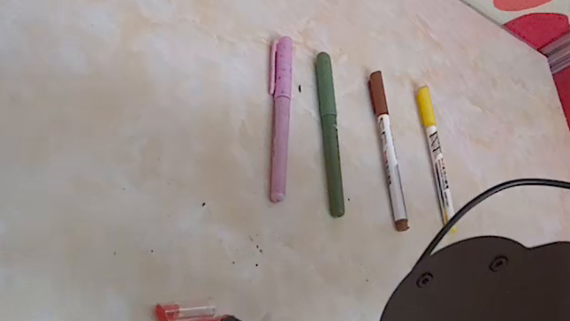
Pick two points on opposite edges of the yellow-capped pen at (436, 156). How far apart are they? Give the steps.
True span ≈ 12.8 cm
Endpoints: (422, 87), (449, 219)
Span in the image = √((449 - 422)² + (219 - 87)²) = 135 px
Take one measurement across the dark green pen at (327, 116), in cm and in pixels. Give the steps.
True span ≈ 13.7 cm
Endpoints: (322, 52), (337, 216)
Span in the image = √((337 - 322)² + (216 - 52)²) = 165 px
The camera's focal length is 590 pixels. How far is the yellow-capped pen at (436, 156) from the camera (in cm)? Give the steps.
Distance from the camera = focal length · true span / span in the image = 590 · 12.8 / 135 = 55.9 cm
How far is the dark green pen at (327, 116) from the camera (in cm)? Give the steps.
Distance from the camera = focal length · true span / span in the image = 590 · 13.7 / 165 = 49.0 cm
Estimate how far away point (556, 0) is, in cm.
86.8
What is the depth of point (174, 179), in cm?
37.4
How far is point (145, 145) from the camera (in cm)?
36.9
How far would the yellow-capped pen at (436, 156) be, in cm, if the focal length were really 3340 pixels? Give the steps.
Distance from the camera = focal length · true span / span in the image = 3340 · 12.8 / 135 = 316.7 cm
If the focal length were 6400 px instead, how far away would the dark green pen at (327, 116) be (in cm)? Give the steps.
Distance from the camera = focal length · true span / span in the image = 6400 · 13.7 / 165 = 531.4 cm
